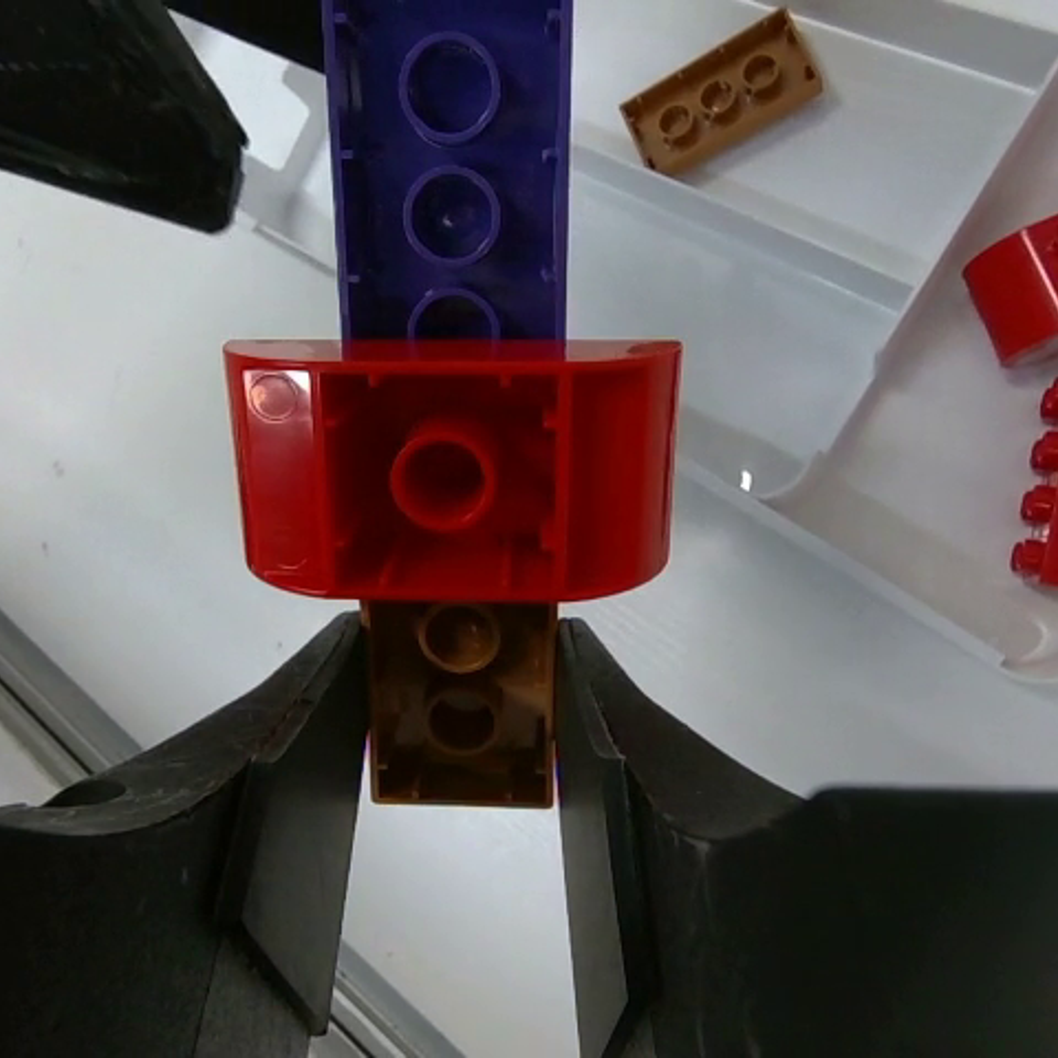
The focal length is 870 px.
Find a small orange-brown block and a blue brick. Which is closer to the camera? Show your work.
Small orange-brown block: at (752, 78), depth ≈ 30.1 cm
Blue brick: at (448, 89), depth ≈ 11.2 cm
Compare the depths: 11.2 < 30.1
Closer: blue brick
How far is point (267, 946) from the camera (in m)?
0.080
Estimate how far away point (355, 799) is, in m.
0.127
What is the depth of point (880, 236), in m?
0.290
